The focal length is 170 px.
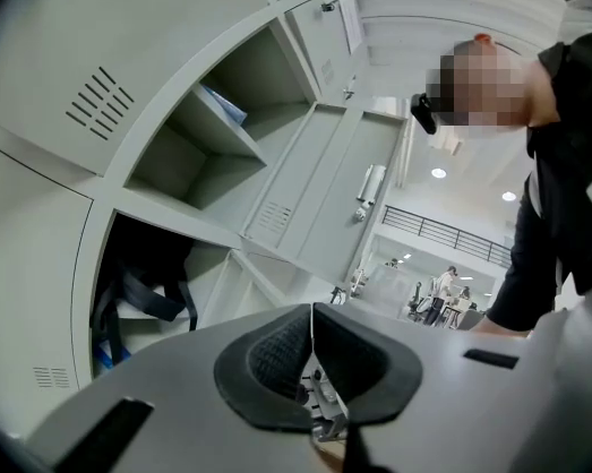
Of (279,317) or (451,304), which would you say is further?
(451,304)

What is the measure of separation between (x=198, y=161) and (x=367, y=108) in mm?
825

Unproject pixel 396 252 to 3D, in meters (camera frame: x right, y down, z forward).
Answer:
(3.754, 0.658, 5.738)

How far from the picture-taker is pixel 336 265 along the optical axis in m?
0.31

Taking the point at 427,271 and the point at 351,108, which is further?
the point at 427,271

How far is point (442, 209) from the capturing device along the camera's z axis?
4.90 meters

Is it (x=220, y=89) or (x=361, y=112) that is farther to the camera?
(x=220, y=89)

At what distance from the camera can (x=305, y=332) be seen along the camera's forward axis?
0.10 metres

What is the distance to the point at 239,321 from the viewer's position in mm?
87

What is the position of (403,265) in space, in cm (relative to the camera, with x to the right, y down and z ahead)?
(394.6, 112.2, 556.2)

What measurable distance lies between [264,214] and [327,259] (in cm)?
17.6

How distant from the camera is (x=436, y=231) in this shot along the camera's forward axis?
5.02 meters

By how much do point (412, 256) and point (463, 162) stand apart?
363.8 centimetres

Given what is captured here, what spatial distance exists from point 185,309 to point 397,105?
16.616ft

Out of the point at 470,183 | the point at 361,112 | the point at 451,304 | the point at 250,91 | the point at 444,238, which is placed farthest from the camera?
the point at 444,238

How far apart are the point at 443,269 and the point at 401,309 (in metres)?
5.51

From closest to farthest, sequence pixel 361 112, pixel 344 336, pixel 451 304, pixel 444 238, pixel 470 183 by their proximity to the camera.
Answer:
pixel 344 336 < pixel 361 112 < pixel 451 304 < pixel 470 183 < pixel 444 238

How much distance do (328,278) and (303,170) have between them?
9.67 inches

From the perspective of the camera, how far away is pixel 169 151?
18.98 inches

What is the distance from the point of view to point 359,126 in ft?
1.17

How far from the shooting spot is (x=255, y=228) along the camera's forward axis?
15.10 inches

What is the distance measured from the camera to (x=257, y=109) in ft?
1.80

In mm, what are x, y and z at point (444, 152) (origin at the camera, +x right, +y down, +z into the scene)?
(4227, -2405, 3503)
